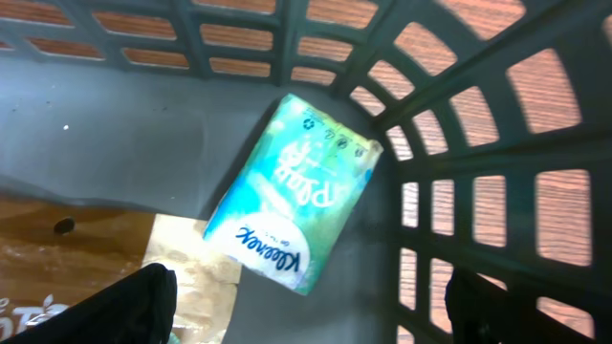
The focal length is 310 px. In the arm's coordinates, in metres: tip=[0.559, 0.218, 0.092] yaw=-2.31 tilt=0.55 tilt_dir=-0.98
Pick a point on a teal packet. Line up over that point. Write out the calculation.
Teal packet: pixel (277, 223)
Where the gripper would land: (291, 258)
Offset right in the image ≈ -0.006 m
Offset up in the image ≈ 0.015 m
Image right, in the arm's axes = (cos(yaw), sin(yaw)) = (cos(-2.31), sin(-2.31)) = (-0.674, -0.739)
Image up, in the arm's axes = (-sin(yaw), cos(yaw)) = (0.739, -0.674)
Move = offset right × image right + offset up × image up = -0.006 × (-0.674, -0.739) + 0.015 × (0.739, -0.674) = (0.015, -0.006) m
Target = tip + move = (0.559, 0.218) + (0.015, -0.006) = (0.574, 0.212) m
Distance to move = √(0.015² + (-0.006)²) = 0.016 m
Lined up already (within 0.02 m)? 0.016 < 0.02, so yes
